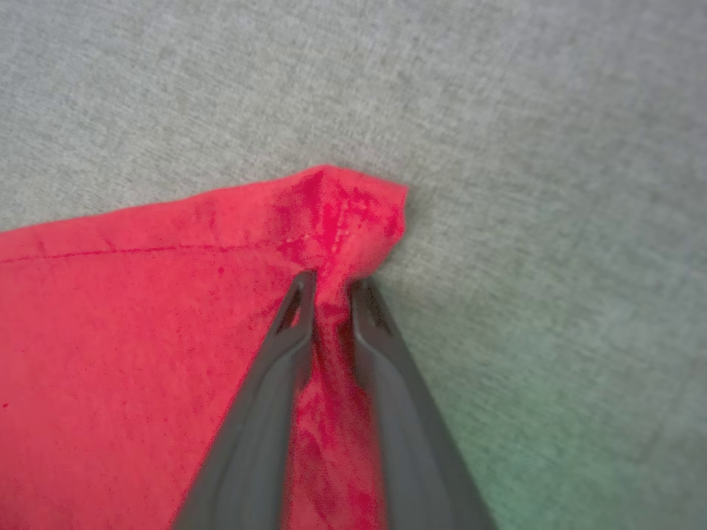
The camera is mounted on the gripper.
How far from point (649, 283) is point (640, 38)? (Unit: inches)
2.3
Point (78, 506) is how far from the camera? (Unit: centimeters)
10.8
